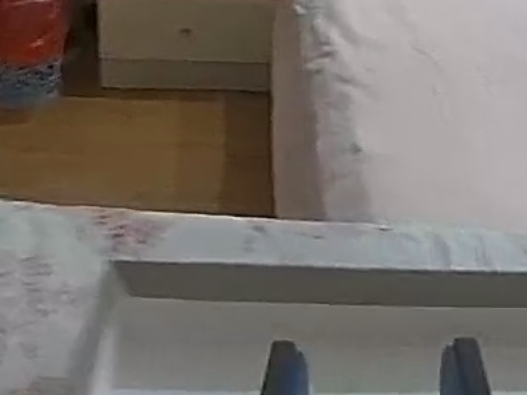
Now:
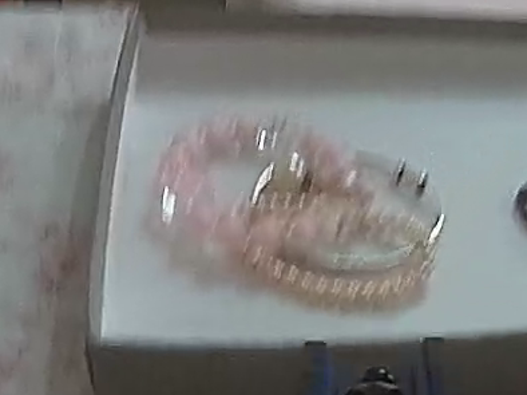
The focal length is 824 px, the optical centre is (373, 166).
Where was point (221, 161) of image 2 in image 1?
out of view
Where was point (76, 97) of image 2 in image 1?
[29, 371]
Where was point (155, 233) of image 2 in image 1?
out of view
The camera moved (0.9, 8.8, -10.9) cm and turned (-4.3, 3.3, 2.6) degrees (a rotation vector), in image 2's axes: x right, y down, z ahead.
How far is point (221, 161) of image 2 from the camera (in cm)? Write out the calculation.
Match in image 1: out of view, so can't triangulate
Depth ~ 32.9 cm
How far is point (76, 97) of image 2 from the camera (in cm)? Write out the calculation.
Match in image 1: (29, 371)
Lens distortion: too large to triangulate
Depth ~ 36.2 cm
